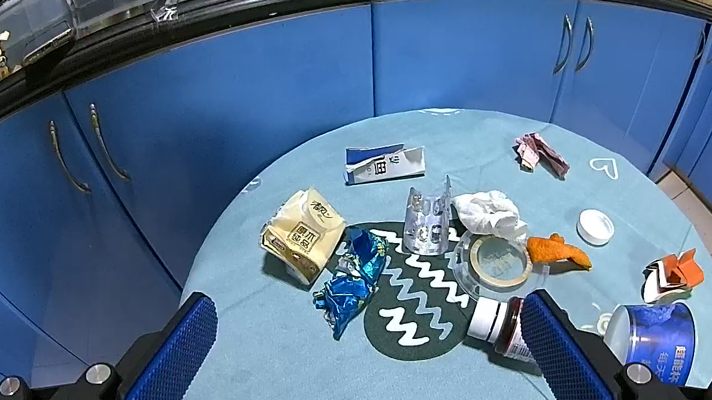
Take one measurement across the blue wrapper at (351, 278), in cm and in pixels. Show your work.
Real size ≈ 8.1 cm
Edges: (328, 322), (375, 235)
Apparent size = √((375 − 328)² + (322 − 235)²) = 99 px
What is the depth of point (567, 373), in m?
0.075
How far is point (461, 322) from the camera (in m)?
0.272
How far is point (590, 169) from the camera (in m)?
0.399
